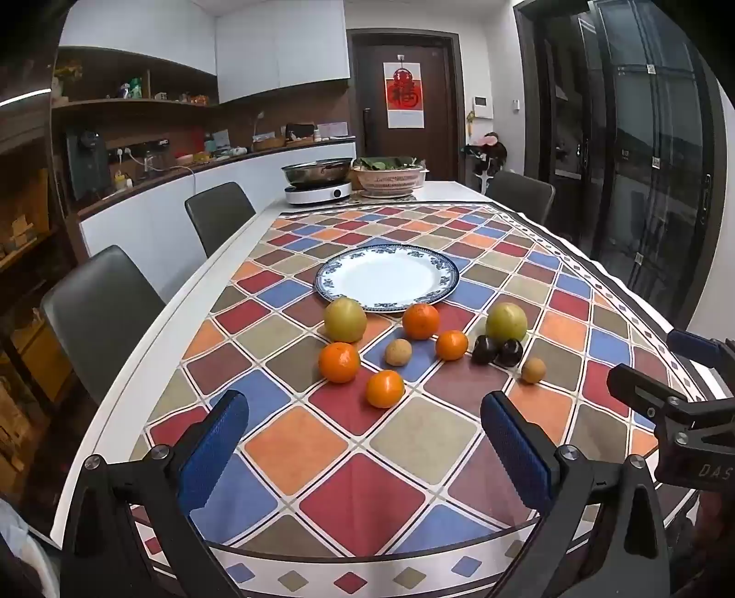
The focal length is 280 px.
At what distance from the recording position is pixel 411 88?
1.895 m

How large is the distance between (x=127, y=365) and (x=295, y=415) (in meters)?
0.288

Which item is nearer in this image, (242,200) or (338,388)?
(338,388)

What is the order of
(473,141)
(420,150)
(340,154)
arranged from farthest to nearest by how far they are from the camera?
(420,150) → (473,141) → (340,154)

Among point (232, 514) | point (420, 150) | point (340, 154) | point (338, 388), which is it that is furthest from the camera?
point (420, 150)

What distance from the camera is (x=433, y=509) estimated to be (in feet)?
0.523

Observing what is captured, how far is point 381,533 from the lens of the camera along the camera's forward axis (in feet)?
0.484

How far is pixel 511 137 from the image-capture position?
170.4cm

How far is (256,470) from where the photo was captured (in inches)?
7.52

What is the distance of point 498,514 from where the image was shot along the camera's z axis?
14.6cm

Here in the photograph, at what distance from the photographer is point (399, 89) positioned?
6.238 ft

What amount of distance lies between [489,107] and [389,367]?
2.638m

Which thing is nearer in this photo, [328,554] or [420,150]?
[328,554]

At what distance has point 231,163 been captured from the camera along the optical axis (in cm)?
160.3

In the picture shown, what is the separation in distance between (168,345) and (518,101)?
2429 mm

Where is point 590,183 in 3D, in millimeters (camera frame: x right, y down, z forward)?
(1338, -767, 1142)

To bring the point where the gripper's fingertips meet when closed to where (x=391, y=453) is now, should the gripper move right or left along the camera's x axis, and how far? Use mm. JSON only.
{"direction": "right", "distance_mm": 22}

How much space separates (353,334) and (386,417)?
0.335 ft

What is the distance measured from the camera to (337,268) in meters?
0.460

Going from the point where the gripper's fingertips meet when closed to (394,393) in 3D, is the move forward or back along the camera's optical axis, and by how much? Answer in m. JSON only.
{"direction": "forward", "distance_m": 0.102}

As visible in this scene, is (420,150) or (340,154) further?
(420,150)

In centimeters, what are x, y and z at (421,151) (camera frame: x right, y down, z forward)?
(52.2, -146.3, 223.5)

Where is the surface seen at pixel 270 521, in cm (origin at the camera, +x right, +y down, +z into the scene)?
(-6.8, 15.1, 15.5)

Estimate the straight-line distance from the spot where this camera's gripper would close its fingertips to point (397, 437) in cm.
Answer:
11.0

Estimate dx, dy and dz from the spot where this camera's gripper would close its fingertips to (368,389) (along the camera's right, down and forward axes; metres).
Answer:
(0.003, 0.030, 0.103)

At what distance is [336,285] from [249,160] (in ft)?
6.333
